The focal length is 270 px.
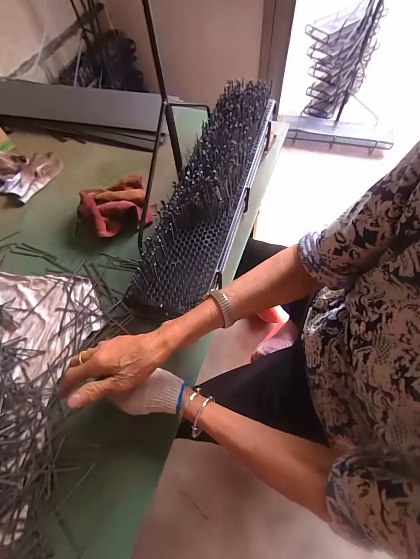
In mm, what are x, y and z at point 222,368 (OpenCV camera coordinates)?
(47, 330, 1001)

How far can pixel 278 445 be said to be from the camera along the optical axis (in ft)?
1.17

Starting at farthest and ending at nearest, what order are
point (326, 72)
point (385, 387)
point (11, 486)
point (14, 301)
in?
point (326, 72) → point (14, 301) → point (11, 486) → point (385, 387)

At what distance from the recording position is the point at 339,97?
1.65 metres

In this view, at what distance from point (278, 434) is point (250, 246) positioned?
45.8 cm

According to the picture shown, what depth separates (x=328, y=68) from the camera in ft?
5.18

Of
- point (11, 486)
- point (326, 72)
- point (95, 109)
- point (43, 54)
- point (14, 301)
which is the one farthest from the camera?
point (326, 72)

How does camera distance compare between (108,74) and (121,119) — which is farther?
(108,74)

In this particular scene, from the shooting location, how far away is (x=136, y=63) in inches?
64.02

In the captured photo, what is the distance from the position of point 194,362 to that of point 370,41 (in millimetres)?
2252

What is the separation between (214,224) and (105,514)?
550 mm

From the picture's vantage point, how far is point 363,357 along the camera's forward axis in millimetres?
310

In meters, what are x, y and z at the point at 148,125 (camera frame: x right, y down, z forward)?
(-0.214, -0.533, 0.944)

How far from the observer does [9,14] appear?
101.9cm

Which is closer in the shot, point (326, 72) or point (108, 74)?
point (108, 74)

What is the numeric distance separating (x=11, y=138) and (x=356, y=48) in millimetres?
1872

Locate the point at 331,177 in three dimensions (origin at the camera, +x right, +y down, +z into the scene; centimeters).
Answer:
(78.1, -65.6, 174.6)

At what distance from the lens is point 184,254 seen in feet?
1.63

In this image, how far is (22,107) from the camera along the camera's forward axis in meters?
0.87

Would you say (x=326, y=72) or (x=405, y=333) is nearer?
(x=405, y=333)

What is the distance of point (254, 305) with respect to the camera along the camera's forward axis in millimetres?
385

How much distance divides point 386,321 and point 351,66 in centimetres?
207.4

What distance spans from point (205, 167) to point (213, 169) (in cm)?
2.3
